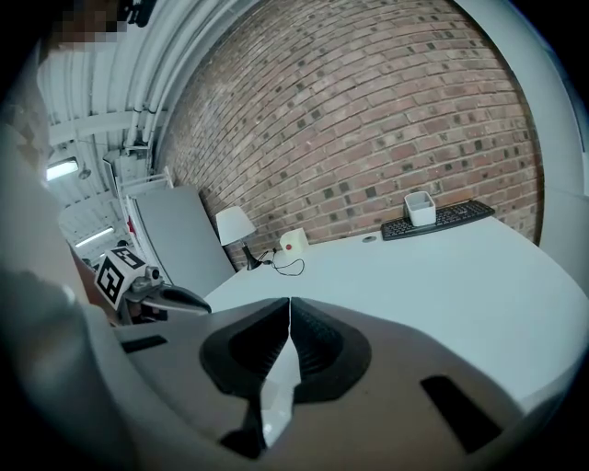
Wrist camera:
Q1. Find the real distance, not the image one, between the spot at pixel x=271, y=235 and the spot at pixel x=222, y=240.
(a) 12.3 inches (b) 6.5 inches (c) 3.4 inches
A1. a

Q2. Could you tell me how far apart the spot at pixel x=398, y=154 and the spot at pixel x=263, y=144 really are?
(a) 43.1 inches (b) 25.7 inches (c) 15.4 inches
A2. b

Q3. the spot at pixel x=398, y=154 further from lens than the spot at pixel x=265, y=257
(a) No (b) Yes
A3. a

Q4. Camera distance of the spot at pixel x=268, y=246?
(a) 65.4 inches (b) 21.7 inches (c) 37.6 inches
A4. c

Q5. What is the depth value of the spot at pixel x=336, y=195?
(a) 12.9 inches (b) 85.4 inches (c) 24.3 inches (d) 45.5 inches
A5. c

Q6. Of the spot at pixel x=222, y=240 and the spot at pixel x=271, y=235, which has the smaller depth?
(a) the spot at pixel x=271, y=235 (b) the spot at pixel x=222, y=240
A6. b

